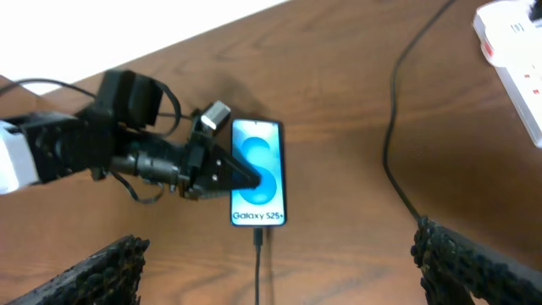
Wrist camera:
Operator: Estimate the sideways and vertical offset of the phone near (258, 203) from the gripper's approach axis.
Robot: 1.5 cm to the left, 14.5 cm down.
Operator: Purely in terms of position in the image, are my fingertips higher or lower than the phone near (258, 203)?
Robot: Lower.
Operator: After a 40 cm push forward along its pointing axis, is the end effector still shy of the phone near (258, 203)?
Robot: No.
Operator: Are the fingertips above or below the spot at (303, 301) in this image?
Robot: Above.
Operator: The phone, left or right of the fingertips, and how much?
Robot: 1.5 cm to the left.
